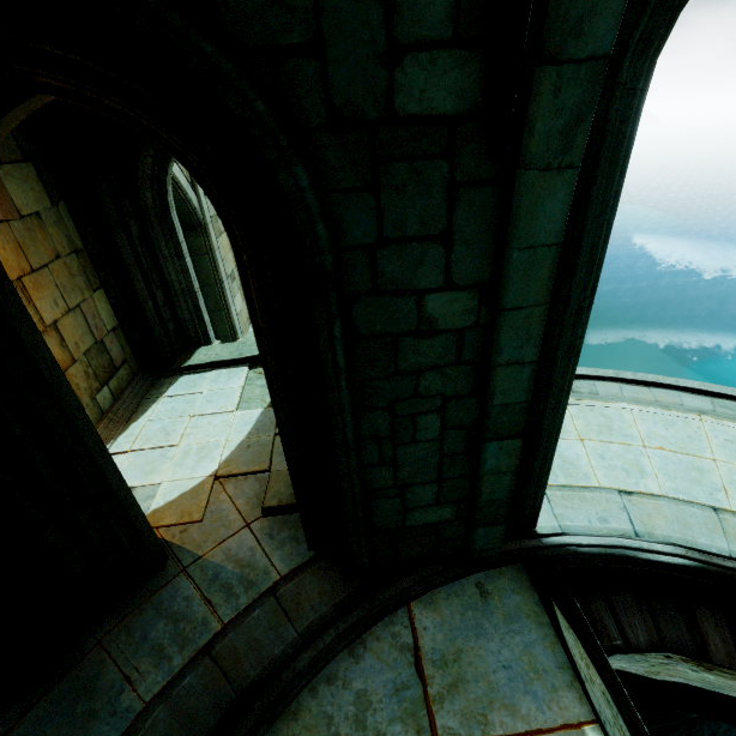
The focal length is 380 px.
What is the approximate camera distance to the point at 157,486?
571 cm

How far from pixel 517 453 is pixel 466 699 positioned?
221 cm

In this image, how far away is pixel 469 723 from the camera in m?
3.27

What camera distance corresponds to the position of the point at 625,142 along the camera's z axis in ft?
8.19

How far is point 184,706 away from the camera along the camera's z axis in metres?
3.46

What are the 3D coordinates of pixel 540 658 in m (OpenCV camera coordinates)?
(1.62, 2.74, 3.62)

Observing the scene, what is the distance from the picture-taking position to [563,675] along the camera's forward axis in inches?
138

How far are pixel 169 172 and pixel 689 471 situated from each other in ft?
33.3

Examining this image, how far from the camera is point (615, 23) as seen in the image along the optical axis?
5.89 ft

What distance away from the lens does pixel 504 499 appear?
3.79 metres

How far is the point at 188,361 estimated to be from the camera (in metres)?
8.52

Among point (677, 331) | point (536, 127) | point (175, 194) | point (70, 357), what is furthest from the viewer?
point (677, 331)

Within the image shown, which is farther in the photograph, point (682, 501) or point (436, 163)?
point (682, 501)

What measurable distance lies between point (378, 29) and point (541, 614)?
16.3ft

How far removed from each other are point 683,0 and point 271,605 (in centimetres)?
578

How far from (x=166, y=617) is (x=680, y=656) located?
5321 millimetres

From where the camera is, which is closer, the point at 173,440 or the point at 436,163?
the point at 436,163

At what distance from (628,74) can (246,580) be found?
18.1ft

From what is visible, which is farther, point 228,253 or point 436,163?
point 228,253

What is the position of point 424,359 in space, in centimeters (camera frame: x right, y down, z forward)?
(43, -7, 290)

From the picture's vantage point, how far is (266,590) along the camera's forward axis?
4.29m

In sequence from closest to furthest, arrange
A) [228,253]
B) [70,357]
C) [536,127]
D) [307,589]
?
1. [536,127]
2. [307,589]
3. [70,357]
4. [228,253]

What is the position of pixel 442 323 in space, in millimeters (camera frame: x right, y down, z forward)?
(541, -327, 2772)
